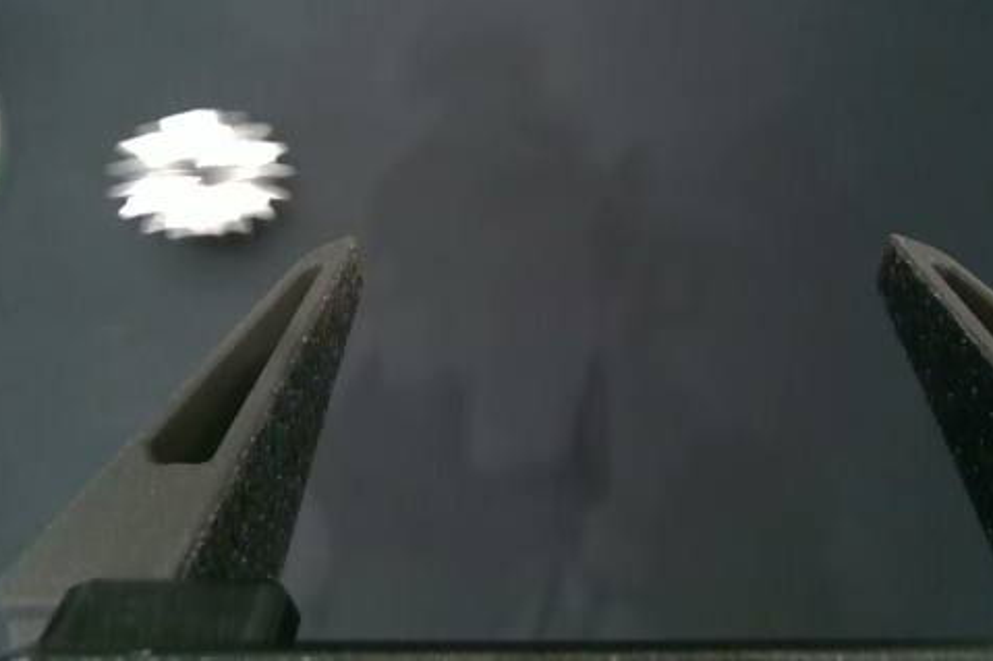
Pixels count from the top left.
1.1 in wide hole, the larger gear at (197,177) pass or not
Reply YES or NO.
NO
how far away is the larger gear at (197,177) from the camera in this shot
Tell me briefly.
In this image, the depth of the larger gear at (197,177) is roughly 27.6 cm.
